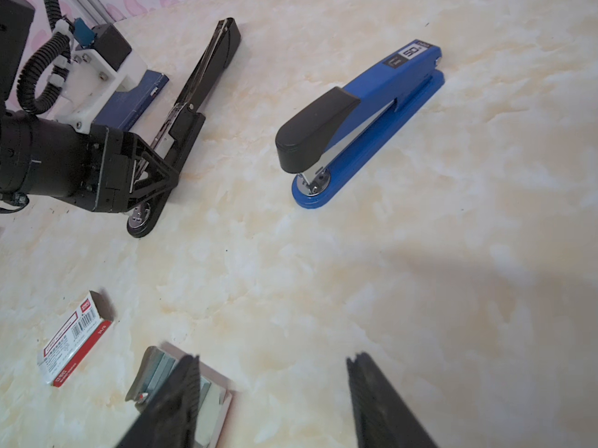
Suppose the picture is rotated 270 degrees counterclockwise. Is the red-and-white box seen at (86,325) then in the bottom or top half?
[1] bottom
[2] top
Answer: 2
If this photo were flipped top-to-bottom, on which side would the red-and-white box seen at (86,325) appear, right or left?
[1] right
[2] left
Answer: 2
